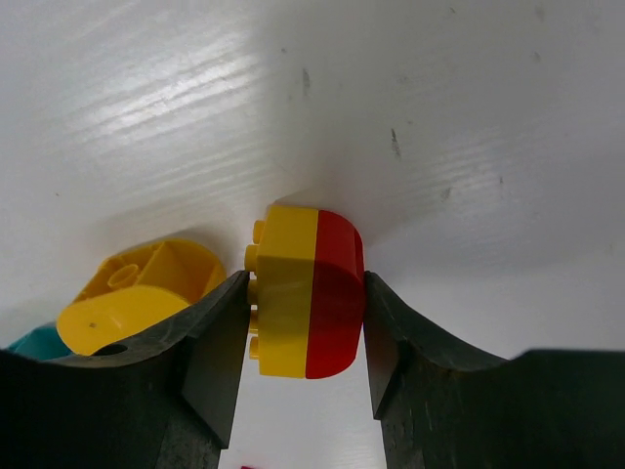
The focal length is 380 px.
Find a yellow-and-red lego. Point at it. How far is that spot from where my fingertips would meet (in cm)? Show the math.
Where the fingertips would meet: pixel (305, 281), depth ≈ 14.9 cm
Yellow-and-red lego: pixel (305, 254), depth ≈ 12.4 cm
Forward = object depth - fingertip depth = 12.4 - 14.9 = -2.5 cm
Right of the fingertips ≈ 0.1 cm
Down from the fingertips ≈ -1.2 cm
Distance = √(forward² + right² + down²) = √((-2.5)² + 0.1² + (-1.2)²) = 2.8 cm
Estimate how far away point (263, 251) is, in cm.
12.4
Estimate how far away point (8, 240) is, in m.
0.16
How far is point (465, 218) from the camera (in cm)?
14.9
